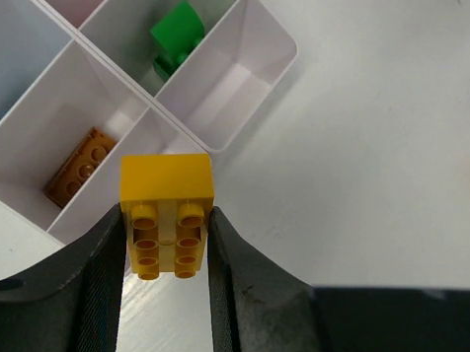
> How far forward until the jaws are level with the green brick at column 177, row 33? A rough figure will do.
0.15 metres
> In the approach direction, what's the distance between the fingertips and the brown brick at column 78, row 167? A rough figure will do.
0.11 metres
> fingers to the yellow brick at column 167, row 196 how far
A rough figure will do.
0.02 metres
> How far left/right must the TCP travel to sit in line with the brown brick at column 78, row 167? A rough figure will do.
left 0.08 metres
